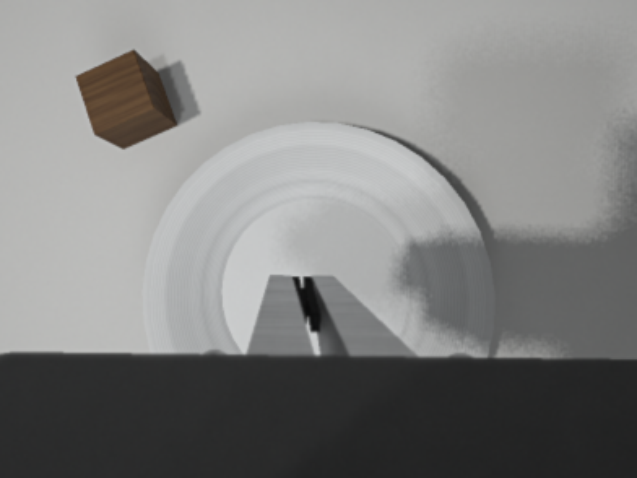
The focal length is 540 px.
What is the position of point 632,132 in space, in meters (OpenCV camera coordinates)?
(0.128, -0.044, 0.230)

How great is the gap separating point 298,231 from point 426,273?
5.6cm

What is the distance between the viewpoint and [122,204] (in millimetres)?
249

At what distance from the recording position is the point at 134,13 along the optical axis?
25.4cm

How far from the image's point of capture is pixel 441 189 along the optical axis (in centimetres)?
22.0

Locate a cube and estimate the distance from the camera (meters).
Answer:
(125,99), 0.221 meters

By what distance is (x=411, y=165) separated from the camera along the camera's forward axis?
221mm

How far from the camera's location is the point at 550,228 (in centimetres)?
23.1

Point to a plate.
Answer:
(317, 228)

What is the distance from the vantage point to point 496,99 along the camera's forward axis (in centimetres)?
23.6

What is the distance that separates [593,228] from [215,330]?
162 mm

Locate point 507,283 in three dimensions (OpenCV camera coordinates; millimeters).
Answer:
(77, 18, 231)

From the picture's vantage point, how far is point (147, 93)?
0.724 feet

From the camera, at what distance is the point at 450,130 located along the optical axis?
0.777 ft
